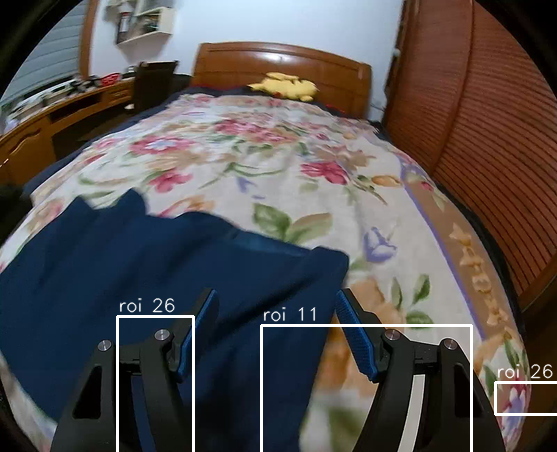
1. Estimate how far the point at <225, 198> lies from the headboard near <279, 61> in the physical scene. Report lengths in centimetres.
around 161.4 centimetres
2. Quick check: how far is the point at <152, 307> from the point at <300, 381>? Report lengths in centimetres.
around 12.8 centimetres
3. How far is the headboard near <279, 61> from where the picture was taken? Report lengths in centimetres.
around 128.9 centimetres
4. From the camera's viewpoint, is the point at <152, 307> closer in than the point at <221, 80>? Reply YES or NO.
YES
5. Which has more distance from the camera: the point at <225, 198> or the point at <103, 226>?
the point at <225, 198>
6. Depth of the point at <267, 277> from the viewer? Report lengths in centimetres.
around 19.1 centimetres
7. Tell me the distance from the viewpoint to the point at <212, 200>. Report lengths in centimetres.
around 28.6 centimetres
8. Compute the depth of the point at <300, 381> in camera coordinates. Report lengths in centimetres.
around 12.5 centimetres
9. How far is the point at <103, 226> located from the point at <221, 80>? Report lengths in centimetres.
around 167.3 centimetres
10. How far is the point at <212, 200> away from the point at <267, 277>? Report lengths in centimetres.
around 14.9 centimetres
